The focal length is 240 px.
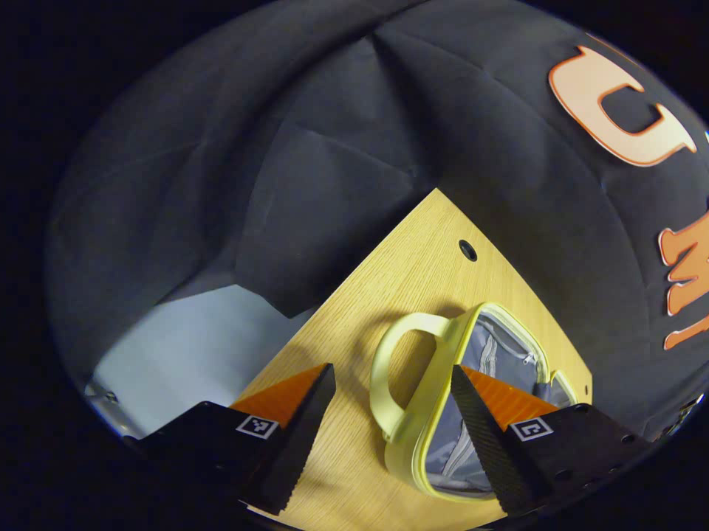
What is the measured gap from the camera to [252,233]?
654 mm

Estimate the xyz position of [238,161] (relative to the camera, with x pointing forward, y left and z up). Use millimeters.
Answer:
(472, 291, 281)

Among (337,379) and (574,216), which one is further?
(574,216)

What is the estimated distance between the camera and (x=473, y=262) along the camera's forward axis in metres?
0.45

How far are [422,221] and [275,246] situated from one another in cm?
45.4

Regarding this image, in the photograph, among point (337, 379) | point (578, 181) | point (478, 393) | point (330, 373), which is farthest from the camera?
point (578, 181)

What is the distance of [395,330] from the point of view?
0.688ft

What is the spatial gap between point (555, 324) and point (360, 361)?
0.73 metres

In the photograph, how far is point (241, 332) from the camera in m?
0.79

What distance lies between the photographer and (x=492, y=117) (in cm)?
33.6

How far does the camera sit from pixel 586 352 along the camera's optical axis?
49.5 centimetres

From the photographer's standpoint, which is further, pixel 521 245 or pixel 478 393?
pixel 521 245

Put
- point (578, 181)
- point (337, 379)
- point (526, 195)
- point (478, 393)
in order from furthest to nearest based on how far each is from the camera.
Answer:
point (526, 195) → point (578, 181) → point (337, 379) → point (478, 393)

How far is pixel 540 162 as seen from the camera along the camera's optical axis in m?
0.34

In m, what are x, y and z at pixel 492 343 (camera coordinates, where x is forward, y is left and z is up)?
(0.267, -0.185, -0.123)

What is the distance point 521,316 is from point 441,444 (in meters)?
0.44

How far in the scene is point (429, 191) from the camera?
591 mm

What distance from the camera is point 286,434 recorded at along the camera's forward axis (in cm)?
6.8

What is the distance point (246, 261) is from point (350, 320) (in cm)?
61.0

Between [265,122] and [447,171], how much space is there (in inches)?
18.16

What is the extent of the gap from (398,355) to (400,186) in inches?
20.07

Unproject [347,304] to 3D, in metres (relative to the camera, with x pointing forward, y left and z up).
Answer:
(0.246, 0.008, -0.046)
